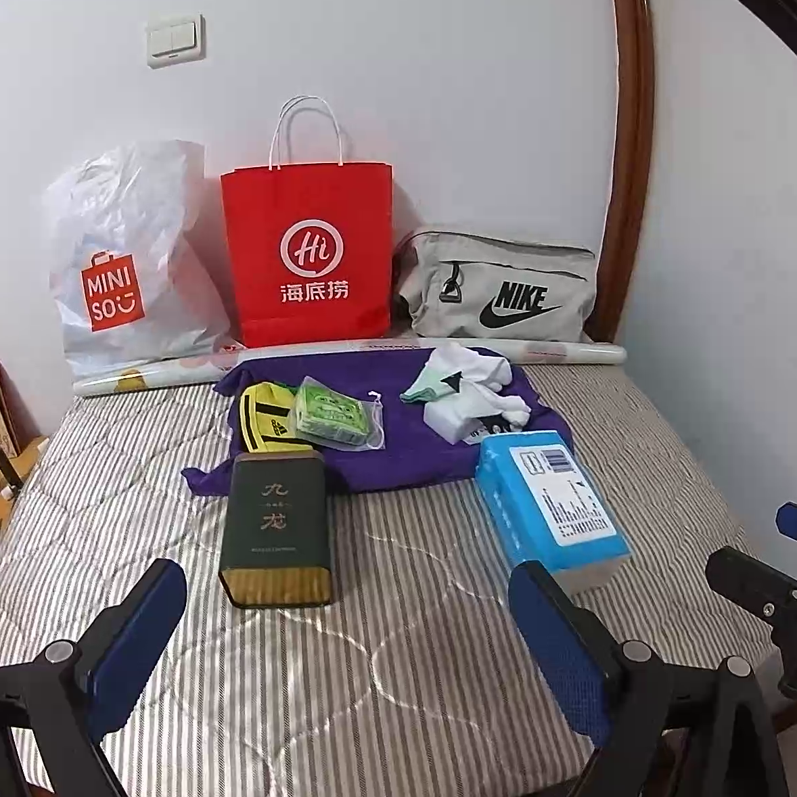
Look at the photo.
Operator: Dragging both straight at the camera, does the blue tissue pack reach it after the paper roll? Format: JSON
Robot: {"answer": "no"}
Operator: Which way should the dark tin at column 277, row 527 slide to reach the nearer side edge of the photo, right or left? Format: JSON
Robot: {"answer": "left"}
